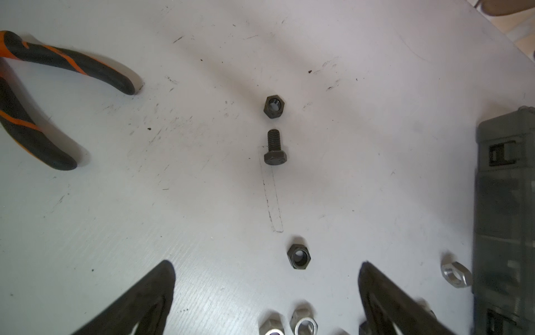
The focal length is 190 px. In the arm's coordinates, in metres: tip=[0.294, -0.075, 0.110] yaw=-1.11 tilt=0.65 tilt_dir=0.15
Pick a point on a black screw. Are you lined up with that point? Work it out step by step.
Black screw: at (275, 148)
Where the gripper would land if lowered straight down: (242, 236)
Error right in the image ≈ 0.031 m
Error up in the image ≈ 0.084 m
Image right, in the arm's axes = (cos(yaw), sin(yaw)) = (cos(-1.11), sin(-1.11)) = (0.445, -0.896)
Image up, in the arm's axes = (-sin(yaw), cos(yaw)) = (0.896, 0.445)
Move = error right × image right + error up × image up = 0.031 × (0.445, -0.896) + 0.084 × (0.896, 0.445) = (0.089, 0.010) m
Goal = tip + move = (0.294, -0.075) + (0.089, 0.010) = (0.383, -0.065) m
Length of the move = √(0.089² + 0.010²) = 0.090 m
Lined up (within 0.02 m)? 0.090 ≥ 0.02, so no
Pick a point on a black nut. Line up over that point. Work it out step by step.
Black nut: at (275, 106)
Where the gripper would land if lowered straight down: (242, 236)
Error right in the image ≈ 0.032 m
Error up in the image ≈ 0.130 m
Image right, in the arm's axes = (cos(yaw), sin(yaw)) = (cos(-1.11), sin(-1.11)) = (0.445, -0.896)
Image up, in the arm's axes = (-sin(yaw), cos(yaw)) = (0.896, 0.445)
Move = error right × image right + error up × image up = 0.032 × (0.445, -0.896) + 0.130 × (0.896, 0.445) = (0.131, 0.029) m
Goal = tip + move = (0.294, -0.075) + (0.131, 0.029) = (0.425, -0.046) m
Length of the move = √(0.131² + 0.029²) = 0.134 m
Already lined up (within 0.02 m)? 0.134 ≥ 0.02, so no
